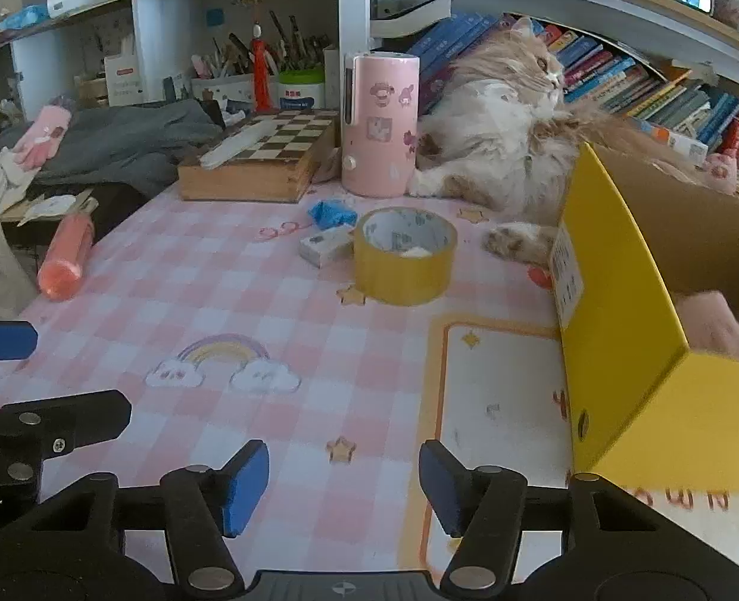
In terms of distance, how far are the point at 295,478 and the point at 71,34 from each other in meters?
1.214

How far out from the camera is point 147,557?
0.171 m

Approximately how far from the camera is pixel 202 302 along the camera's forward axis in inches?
13.21

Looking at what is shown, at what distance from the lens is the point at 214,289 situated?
35.0 centimetres

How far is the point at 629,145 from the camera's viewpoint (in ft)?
1.341

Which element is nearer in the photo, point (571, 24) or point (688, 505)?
point (688, 505)

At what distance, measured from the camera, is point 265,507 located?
204 millimetres

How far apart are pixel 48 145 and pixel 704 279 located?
2.925 feet

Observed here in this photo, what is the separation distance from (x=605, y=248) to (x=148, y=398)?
300 mm

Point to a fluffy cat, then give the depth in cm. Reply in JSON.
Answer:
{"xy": [510, 125], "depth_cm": 47.5}

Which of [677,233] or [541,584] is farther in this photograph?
[677,233]

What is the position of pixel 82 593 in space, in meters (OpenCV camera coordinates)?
(-0.038, 0.038, 0.040)

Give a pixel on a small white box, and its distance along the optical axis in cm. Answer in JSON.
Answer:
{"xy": [326, 243], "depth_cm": 38.2}

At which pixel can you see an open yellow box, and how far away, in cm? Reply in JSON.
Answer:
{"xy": [672, 327], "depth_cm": 15.2}

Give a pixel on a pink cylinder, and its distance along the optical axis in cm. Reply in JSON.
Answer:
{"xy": [379, 125], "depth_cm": 44.9}

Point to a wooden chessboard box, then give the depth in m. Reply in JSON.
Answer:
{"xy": [260, 155], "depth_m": 0.480}

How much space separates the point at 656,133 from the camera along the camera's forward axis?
21.04 inches

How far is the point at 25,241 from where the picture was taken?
479 millimetres

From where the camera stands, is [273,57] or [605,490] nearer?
[605,490]

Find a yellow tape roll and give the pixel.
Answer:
(405, 254)

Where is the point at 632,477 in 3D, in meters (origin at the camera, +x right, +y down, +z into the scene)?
(0.151, 0.095, 0.206)

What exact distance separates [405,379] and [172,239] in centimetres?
28.5

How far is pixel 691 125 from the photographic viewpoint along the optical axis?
1.833 ft
